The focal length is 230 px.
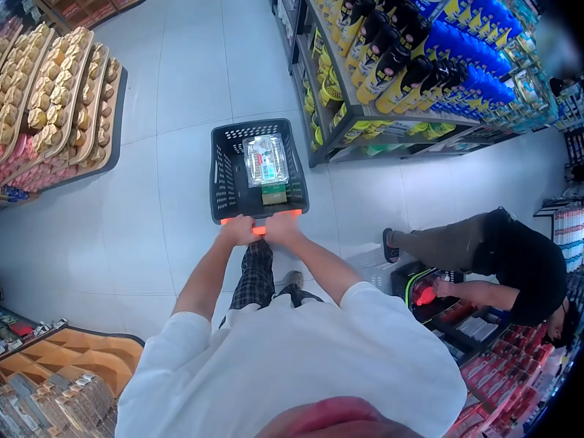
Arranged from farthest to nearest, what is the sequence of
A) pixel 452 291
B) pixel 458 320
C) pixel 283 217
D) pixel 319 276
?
pixel 458 320 > pixel 452 291 > pixel 283 217 > pixel 319 276

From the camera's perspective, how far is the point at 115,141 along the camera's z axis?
4.119ft

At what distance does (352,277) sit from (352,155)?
1.13m

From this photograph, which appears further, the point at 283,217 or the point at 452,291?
the point at 452,291

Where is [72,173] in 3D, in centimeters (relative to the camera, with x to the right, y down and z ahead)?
(-172.4, -33.8, 112.7)

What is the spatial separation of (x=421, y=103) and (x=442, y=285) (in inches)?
31.44

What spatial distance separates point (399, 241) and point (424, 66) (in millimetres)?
1283

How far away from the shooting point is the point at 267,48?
141.5 centimetres

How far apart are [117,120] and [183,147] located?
67.8 centimetres

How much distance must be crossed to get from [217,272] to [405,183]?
1547 millimetres

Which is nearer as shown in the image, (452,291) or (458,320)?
(452,291)

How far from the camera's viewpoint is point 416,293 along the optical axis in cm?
136.4

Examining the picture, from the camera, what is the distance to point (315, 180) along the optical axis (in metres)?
1.50

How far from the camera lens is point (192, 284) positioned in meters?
0.39

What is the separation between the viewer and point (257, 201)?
135.1 cm

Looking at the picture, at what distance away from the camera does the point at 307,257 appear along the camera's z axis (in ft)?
1.71

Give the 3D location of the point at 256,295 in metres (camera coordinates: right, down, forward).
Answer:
(-0.121, 0.271, 0.758)

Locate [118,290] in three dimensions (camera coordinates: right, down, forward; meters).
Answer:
(-1.324, 0.592, 1.314)

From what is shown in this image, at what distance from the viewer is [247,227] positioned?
2.036ft

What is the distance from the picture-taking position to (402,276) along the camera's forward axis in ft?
4.95

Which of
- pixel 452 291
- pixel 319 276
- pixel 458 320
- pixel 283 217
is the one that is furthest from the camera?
pixel 458 320

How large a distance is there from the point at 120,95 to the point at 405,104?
6.615ft
